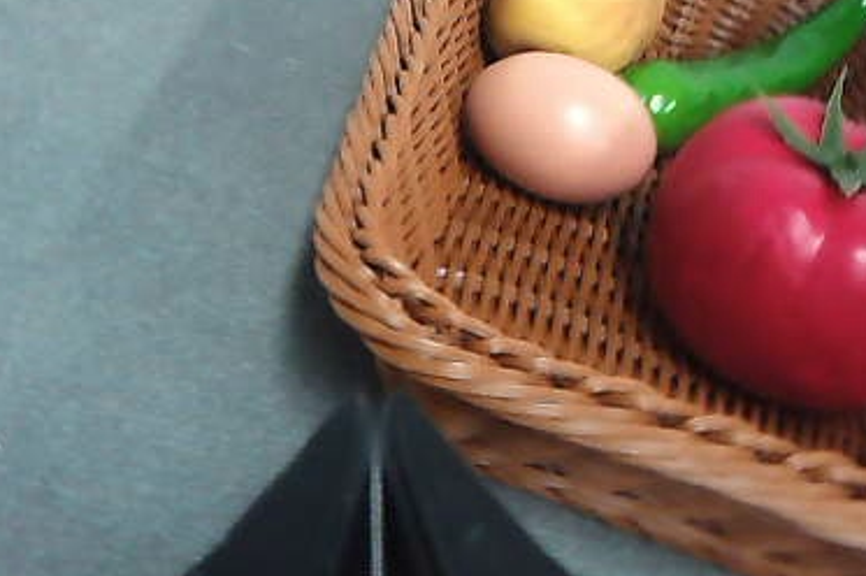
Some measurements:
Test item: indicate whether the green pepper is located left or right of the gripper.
Right

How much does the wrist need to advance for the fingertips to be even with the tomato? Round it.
5 inches

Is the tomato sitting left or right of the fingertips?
Right

